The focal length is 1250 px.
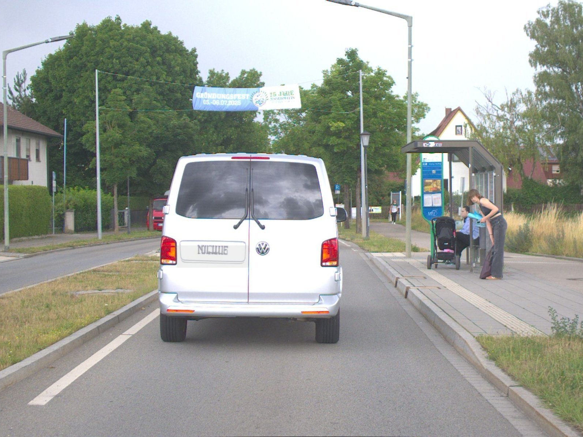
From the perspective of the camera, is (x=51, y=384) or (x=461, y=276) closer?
(x=51, y=384)

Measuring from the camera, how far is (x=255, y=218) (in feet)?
39.1

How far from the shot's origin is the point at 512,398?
9.63m

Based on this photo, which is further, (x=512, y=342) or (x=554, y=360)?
(x=512, y=342)

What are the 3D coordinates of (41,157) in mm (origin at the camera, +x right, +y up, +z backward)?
(-14597, 3549, -73202)

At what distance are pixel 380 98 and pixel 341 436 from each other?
157ft

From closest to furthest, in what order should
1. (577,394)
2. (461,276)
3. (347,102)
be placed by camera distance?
(577,394), (461,276), (347,102)

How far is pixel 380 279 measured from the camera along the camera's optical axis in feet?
80.4

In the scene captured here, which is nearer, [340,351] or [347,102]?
[340,351]

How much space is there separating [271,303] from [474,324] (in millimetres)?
2959

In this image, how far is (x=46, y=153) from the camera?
73894mm

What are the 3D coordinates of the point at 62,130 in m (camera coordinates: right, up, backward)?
(-13.85, 5.32, -75.79)

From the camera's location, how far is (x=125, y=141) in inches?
2137

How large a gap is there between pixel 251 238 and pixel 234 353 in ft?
3.91

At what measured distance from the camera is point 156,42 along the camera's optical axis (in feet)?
255

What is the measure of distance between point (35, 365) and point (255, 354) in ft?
8.13

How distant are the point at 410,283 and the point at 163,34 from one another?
60.5 metres

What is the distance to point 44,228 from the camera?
2054 inches

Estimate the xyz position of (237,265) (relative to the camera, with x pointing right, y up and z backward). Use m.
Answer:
(-0.51, -0.45, -11.92)

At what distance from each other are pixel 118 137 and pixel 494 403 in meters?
45.8

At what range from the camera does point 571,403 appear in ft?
27.7

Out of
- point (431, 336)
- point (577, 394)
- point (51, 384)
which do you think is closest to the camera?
point (577, 394)

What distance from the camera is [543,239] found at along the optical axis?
3837cm
